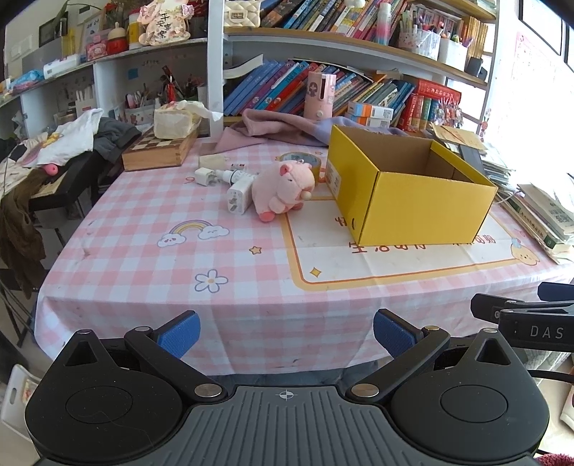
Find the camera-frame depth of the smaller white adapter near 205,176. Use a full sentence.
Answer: The image puts the smaller white adapter near 205,176 at a depth of 475 mm.
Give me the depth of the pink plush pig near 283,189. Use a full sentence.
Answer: The pink plush pig near 283,189 has a depth from the camera of 367 mm.
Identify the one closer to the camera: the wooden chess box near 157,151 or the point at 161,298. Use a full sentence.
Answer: In the depth comparison of the wooden chess box near 157,151 and the point at 161,298, the closer one is the point at 161,298.
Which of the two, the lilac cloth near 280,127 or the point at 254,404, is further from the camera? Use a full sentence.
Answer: From the camera's viewpoint, the farther of the lilac cloth near 280,127 and the point at 254,404 is the lilac cloth near 280,127.
